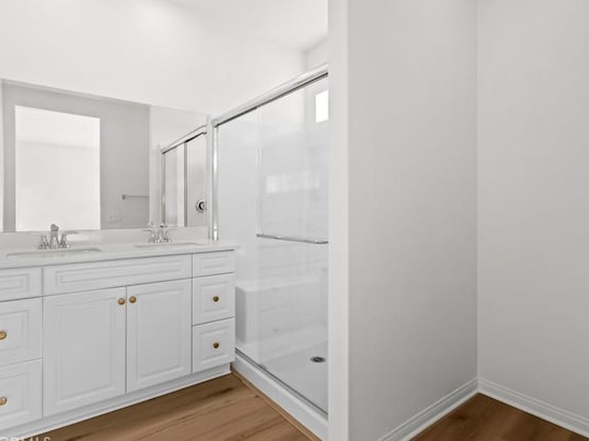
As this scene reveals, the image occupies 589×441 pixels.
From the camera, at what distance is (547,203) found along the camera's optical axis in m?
1.75

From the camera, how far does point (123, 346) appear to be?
1.78 metres

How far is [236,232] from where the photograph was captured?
2.68m

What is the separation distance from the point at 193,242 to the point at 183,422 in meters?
1.12

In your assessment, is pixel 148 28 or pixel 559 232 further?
pixel 148 28

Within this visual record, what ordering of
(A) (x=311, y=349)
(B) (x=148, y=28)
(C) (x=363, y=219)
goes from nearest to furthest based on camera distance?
(C) (x=363, y=219) → (A) (x=311, y=349) → (B) (x=148, y=28)

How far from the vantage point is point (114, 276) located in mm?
1756

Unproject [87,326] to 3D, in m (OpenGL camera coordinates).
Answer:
(-1.00, -0.51, -1.69)

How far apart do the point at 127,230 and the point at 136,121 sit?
29.0 inches

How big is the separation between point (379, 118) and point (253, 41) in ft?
6.48

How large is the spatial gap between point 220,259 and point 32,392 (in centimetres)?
107

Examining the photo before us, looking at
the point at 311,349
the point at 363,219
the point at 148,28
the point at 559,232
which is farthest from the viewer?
the point at 148,28

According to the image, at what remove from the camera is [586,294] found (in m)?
1.64

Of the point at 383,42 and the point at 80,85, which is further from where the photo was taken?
the point at 80,85

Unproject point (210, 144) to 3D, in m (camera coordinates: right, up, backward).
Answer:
(-0.65, 0.58, -2.70)

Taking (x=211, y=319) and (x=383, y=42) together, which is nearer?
(x=383, y=42)

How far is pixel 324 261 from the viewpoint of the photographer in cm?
191

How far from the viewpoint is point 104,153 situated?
2.25 meters

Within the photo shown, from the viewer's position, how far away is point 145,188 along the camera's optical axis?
2384 millimetres

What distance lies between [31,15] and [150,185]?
1141 mm

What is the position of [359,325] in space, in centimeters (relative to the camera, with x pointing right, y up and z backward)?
(26, -42, -141)

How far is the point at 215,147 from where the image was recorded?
2709 millimetres

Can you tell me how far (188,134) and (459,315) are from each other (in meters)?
2.13
